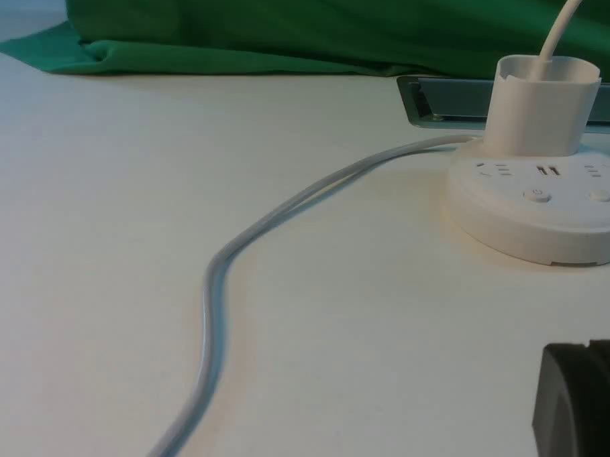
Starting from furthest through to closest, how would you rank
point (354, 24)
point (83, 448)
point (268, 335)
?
point (354, 24) > point (268, 335) > point (83, 448)

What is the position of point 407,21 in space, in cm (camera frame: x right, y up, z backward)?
(9.5, 19.4, -56.3)

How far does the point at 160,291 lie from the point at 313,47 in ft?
1.090

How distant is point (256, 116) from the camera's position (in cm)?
51.6

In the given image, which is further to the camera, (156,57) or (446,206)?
(156,57)

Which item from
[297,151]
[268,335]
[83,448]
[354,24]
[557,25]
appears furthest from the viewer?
[354,24]

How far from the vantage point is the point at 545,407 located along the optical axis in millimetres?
110

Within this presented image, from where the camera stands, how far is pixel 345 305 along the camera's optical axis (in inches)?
13.01

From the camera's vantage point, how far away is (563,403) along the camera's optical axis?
0.321 ft

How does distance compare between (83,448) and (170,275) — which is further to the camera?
(170,275)

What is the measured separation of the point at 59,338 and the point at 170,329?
0.173ft

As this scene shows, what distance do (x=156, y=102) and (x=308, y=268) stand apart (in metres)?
0.255

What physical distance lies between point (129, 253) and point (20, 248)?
0.202 feet

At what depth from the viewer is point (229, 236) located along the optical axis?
0.380 meters

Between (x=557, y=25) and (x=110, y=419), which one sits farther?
(x=557, y=25)

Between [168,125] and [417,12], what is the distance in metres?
0.251

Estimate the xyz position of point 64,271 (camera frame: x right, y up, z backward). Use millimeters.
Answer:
(-133, -24, -352)

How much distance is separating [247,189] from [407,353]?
0.176 meters

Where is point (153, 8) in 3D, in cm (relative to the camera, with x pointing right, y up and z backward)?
(-13.7, 20.1, -57.2)

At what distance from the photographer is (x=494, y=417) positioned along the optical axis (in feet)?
0.890

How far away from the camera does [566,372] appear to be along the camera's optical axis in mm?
100

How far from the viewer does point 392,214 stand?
0.401 m

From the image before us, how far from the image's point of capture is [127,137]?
0.479 m
